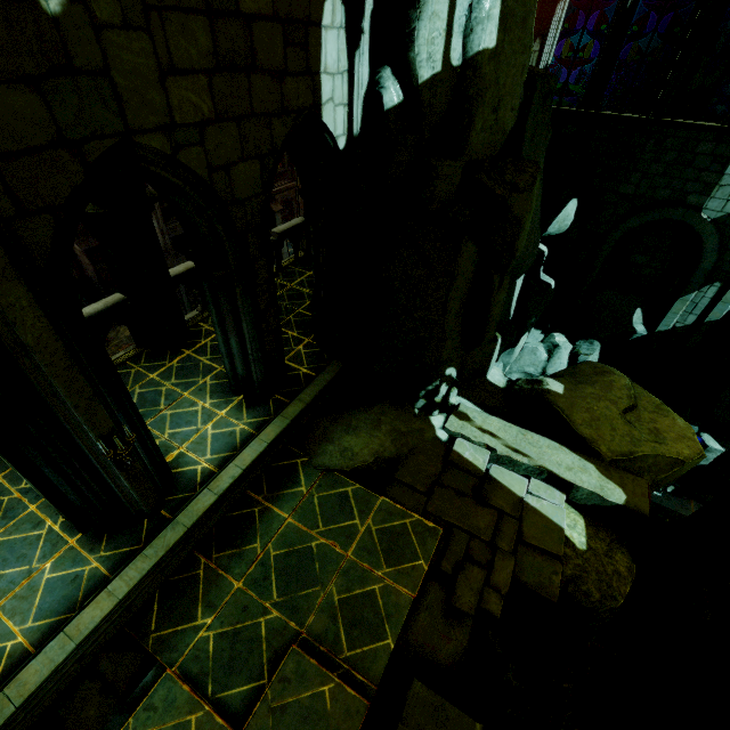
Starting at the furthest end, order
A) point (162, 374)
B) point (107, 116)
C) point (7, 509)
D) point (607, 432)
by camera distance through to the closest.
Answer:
point (162, 374), point (607, 432), point (7, 509), point (107, 116)

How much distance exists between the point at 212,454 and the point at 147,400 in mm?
2069

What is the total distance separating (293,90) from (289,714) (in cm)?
794

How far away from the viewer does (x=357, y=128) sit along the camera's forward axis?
262 inches

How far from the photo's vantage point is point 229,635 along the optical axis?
478cm

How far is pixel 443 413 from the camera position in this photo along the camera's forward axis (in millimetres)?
7898

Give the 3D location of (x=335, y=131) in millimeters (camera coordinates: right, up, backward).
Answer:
(-502, 4024, -6297)

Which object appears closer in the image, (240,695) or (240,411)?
(240,695)

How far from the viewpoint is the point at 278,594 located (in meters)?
5.18

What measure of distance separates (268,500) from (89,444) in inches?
111

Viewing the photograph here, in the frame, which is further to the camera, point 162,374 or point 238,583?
point 162,374

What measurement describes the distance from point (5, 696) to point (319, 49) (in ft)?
29.2

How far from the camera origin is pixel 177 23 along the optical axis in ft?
11.8

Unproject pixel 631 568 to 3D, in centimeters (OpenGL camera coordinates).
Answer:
(446, -341, -611)

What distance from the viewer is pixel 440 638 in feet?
16.2

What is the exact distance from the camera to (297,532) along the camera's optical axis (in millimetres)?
5844

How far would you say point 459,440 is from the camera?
7398 millimetres

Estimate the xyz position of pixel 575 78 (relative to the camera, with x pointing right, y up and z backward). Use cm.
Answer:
(3438, 4686, -5962)

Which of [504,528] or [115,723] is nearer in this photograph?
[115,723]

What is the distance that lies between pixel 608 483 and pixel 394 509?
401 centimetres

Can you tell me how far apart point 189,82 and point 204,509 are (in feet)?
18.1

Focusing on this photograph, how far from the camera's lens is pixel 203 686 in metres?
4.39

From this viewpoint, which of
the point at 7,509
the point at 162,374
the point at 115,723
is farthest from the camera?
the point at 162,374
